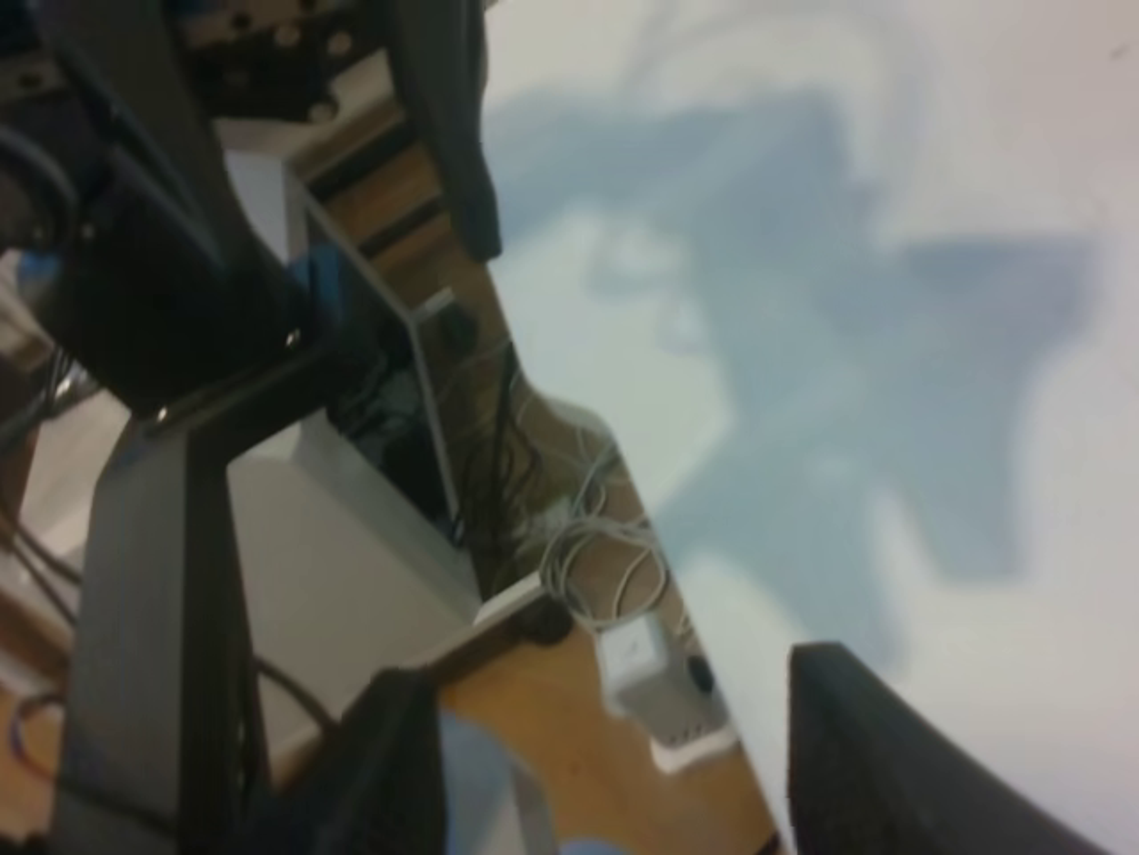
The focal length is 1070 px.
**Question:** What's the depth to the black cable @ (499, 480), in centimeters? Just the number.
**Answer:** 124.7

